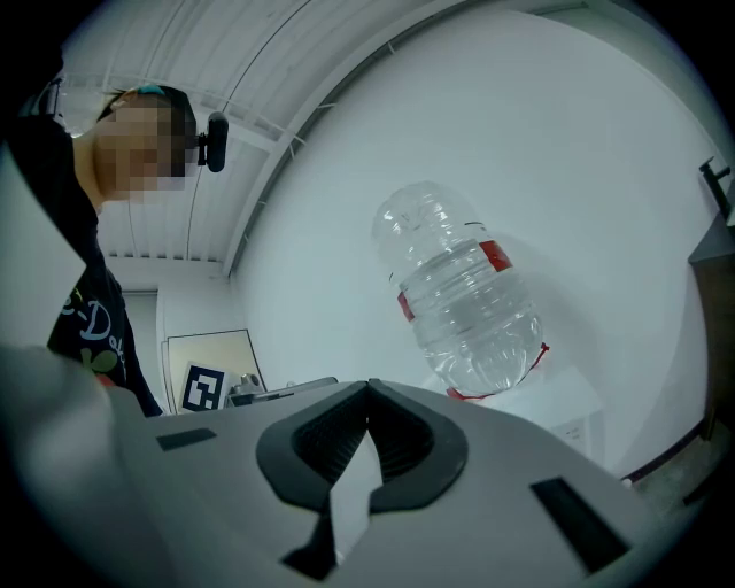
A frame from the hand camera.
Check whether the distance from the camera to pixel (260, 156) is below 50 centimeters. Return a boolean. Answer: False
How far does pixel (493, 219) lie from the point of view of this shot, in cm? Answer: About 44.1 centimeters
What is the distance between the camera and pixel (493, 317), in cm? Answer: About 21.9 centimeters
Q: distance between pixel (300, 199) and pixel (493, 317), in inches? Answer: About 50.9 inches
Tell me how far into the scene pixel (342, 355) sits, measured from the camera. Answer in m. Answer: About 0.816 meters
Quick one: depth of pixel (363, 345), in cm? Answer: About 74.0 centimeters
